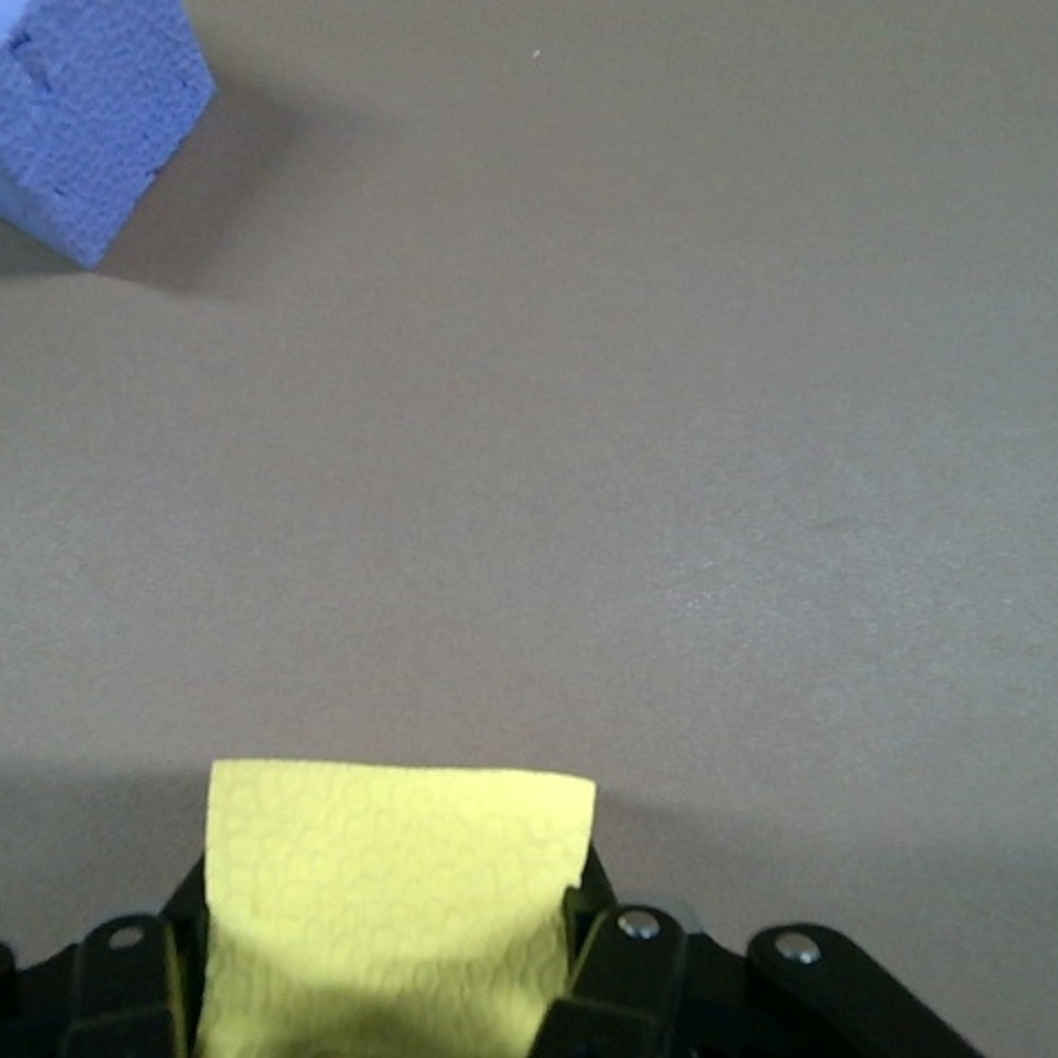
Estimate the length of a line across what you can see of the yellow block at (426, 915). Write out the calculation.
Real size ≈ 5.0 cm
Edge pixels: (210, 907), (561, 921)
Apparent size = √((561 - 210)² + (921 - 907)²) = 351 px
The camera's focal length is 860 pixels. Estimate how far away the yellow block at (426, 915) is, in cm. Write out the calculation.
Distance from the camera = focal length × real size / apparent size = 860 × 5.0 / 351 = 12.3 cm
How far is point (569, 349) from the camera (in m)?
0.207
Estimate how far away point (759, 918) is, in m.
0.182
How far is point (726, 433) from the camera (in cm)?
20.3
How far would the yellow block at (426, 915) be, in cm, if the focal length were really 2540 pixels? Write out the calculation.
Distance from the camera = focal length × real size / apparent size = 2540 × 5.0 / 351 = 36.2 cm
